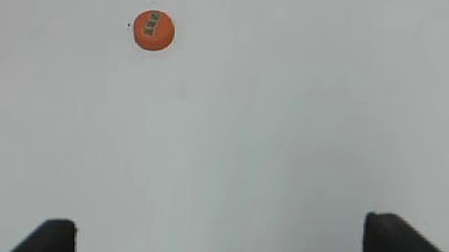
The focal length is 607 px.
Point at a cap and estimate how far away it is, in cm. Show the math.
Position in the image: (153, 29)
Opposite edges: (133, 30), (174, 30)
Size in the image = 174 - 133 = 41 px
Actual size ≈ 2.9 cm
Depth = focal length · actual size / size in the image = 607 · 2.9 / 41 = 42.9 cm
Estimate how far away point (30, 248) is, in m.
0.103
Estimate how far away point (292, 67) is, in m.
0.439
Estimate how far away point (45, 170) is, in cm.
40.2
